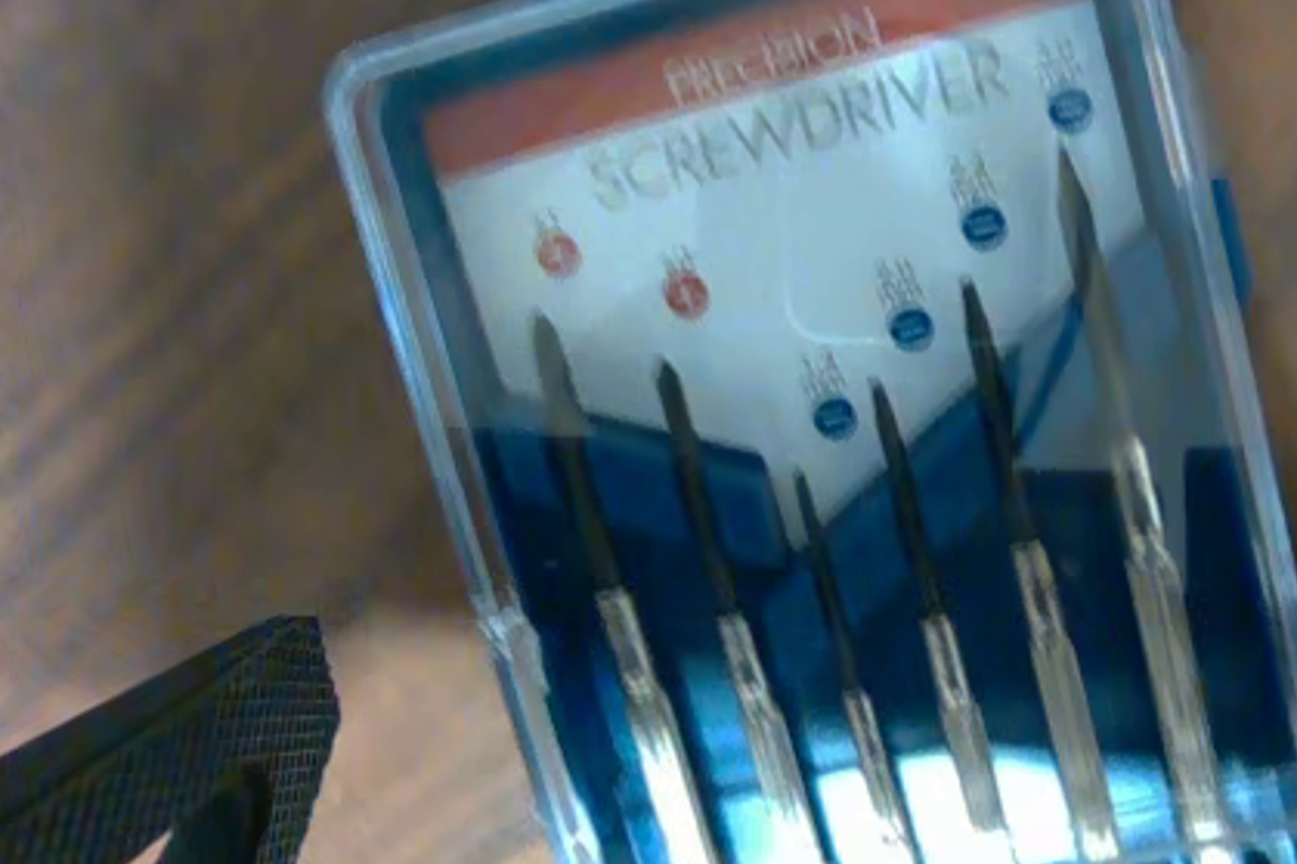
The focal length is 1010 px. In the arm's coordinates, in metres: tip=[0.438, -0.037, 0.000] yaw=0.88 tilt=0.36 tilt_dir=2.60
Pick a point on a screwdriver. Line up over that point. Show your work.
Screwdriver: at (648, 710)
Spot straight below the gripper: (801, 689)
Gap right in the image ≈ -0.015 m
Gap up in the image ≈ -0.002 m
Image right, in the arm's axes = (cos(yaw), sin(yaw)) = (cos(0.88), sin(0.88)) = (0.637, 0.771)
Image up, in the arm's axes = (-sin(yaw), cos(yaw)) = (-0.771, 0.637)
Move = gap right × image right + gap up × image up = -0.015 × (0.637, 0.771) + (-0.002) × (-0.771, 0.637) = (-0.008, -0.013) m
Target = tip + move = (0.438, -0.037) + (-0.008, -0.013) = (0.430, -0.050) m
Distance to move = √((-0.008)² + (-0.013)²) = 0.015 m
Lined up to begin with (within 0.02 m)? 0.015 < 0.02, so yes
